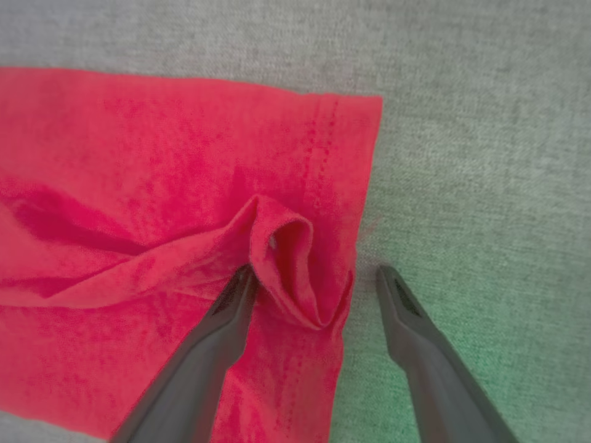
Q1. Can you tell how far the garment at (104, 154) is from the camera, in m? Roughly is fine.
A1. ~0.11 meters.

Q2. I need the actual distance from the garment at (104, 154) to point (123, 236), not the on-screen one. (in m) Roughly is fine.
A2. ~0.03 meters.

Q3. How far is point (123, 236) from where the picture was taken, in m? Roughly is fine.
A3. ~0.11 meters.

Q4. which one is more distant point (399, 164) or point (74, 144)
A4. Point (74, 144).

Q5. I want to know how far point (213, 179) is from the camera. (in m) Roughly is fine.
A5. ~0.11 meters.

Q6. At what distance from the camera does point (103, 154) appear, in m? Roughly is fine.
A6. ~0.11 meters.

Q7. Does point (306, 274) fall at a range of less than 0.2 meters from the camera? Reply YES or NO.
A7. YES.

